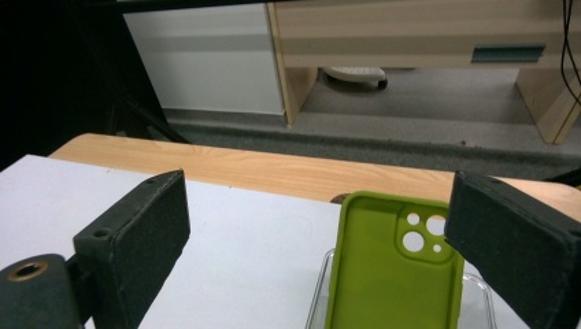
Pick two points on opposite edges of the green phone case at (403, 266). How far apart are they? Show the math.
True size ≈ 7.6 cm
Edges: (334, 258), (462, 273)
Size in the image = √((462 − 334)² + (273 − 258)²) = 129 px
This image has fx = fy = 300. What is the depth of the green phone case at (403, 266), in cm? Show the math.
Depth = focal length × true size / size in the image = 300 × 7.6 / 129 = 17.7 cm
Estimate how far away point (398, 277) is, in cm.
19.0
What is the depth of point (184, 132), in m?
1.751
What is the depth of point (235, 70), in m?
1.477
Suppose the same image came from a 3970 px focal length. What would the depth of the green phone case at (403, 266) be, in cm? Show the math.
Depth = focal length × true size / size in the image = 3970 × 7.6 / 129 = 233.9 cm
